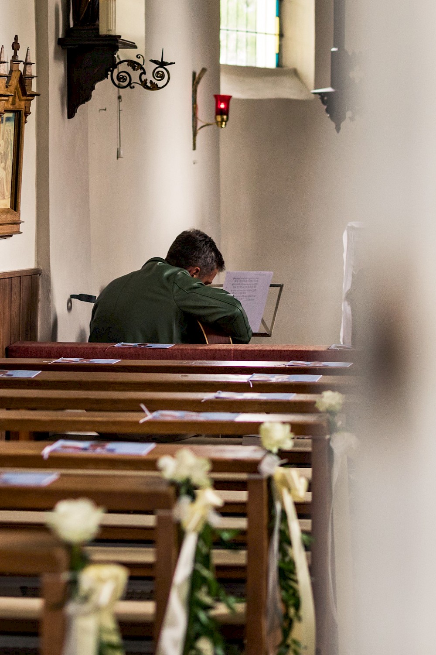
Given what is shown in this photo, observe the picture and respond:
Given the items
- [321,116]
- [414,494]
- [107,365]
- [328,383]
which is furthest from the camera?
[321,116]

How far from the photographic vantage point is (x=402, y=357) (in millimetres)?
2027

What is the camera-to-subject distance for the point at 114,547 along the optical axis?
4.07 metres

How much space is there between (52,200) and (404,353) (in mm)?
6539

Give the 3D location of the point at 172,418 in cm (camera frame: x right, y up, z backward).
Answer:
(-11, -21, -411)

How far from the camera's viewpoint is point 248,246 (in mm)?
20234

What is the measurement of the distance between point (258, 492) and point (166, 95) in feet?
36.9

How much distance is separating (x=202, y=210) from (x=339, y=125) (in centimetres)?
749

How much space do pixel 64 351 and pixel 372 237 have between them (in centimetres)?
536

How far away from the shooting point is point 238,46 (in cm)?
2014

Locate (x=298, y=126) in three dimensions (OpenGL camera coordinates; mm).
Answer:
(931, 2314, -20031)

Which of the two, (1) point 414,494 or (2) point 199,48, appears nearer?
(1) point 414,494

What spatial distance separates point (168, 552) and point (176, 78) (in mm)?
12371

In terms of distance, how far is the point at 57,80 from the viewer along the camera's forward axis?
28.0 feet

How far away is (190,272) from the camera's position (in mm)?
8898

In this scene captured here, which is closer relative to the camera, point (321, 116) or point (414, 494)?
point (414, 494)

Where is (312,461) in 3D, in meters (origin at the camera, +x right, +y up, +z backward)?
(0.21, -0.29, -3.82)

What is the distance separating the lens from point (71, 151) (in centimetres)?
900

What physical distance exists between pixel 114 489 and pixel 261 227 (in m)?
17.6

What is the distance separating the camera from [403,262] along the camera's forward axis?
201 cm

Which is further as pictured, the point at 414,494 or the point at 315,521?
the point at 315,521

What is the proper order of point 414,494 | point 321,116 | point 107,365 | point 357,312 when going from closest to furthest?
1. point 414,494
2. point 107,365
3. point 357,312
4. point 321,116

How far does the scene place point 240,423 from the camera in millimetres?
4016
